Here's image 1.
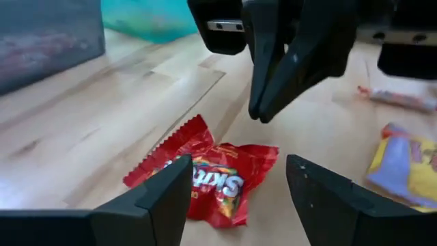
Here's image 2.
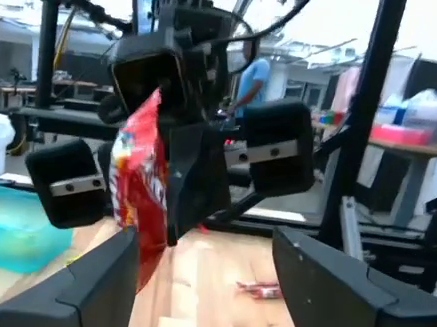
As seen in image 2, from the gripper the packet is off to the left.
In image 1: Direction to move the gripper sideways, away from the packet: left.
